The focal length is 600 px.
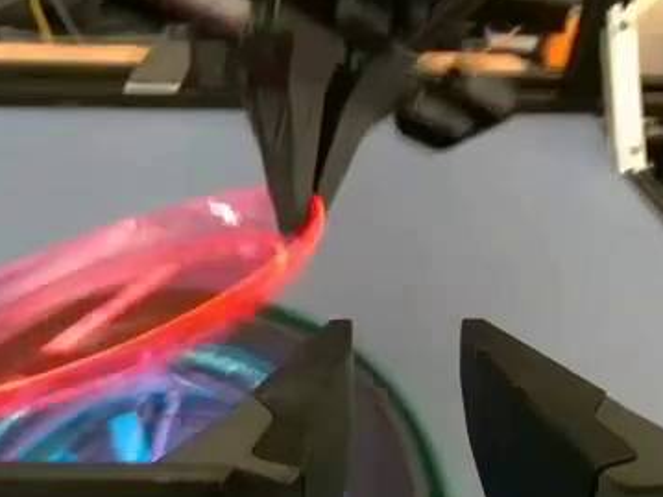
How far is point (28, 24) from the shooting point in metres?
2.09

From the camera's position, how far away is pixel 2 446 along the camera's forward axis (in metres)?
0.25

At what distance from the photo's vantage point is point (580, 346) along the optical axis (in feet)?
1.14

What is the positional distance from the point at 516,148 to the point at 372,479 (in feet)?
1.27

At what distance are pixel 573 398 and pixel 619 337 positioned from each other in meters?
0.32

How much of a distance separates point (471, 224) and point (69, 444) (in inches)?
11.86

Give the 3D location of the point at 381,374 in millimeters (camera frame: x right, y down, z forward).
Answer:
(27, 68, 327)

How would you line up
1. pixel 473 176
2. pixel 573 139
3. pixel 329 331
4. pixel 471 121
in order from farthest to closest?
pixel 573 139 → pixel 473 176 → pixel 471 121 → pixel 329 331

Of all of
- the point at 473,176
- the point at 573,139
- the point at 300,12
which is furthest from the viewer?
the point at 573,139

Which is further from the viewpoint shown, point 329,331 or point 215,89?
point 215,89

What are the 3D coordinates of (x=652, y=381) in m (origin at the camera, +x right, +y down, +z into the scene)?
(0.180, 0.074, 0.328)

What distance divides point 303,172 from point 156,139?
32.8 centimetres

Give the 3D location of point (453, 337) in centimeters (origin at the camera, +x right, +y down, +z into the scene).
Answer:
(7.2, 5.2, 35.0)

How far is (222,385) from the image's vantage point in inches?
10.97

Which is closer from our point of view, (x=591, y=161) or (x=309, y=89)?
(x=309, y=89)

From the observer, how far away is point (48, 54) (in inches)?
24.90

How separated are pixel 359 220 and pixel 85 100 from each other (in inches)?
11.96

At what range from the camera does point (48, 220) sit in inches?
16.72

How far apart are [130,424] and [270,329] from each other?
0.08 meters

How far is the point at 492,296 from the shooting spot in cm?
38.0

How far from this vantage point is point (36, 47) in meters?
0.67

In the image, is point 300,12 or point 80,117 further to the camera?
point 80,117

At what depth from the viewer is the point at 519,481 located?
0.08 m
